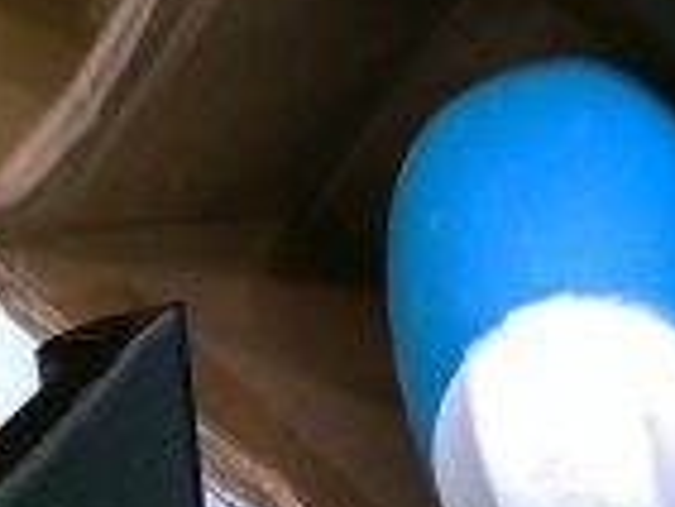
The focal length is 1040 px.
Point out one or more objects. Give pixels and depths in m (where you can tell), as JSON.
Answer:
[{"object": "open box", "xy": [169, 78], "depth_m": 0.176}, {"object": "bottle", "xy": [600, 284]}]

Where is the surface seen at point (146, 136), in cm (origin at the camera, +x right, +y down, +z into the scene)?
(-3.1, -1.9, 18.2)

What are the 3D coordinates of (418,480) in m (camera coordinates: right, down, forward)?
(0.015, 0.041, 0.187)

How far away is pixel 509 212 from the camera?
5.07 inches

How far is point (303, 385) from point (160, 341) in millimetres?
96

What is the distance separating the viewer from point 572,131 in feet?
0.439

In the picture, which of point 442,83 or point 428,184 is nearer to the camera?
point 428,184

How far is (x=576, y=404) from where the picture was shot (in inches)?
3.74

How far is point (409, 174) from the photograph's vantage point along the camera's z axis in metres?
0.147

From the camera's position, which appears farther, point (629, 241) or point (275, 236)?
point (275, 236)

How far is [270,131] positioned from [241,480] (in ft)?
0.341

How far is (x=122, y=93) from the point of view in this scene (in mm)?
162

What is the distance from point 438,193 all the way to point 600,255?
26 millimetres

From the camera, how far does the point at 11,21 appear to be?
277 millimetres

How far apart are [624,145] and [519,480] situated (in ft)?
0.175

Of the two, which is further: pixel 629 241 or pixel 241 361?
pixel 241 361

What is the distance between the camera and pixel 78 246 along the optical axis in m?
0.181

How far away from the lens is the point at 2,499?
70 millimetres
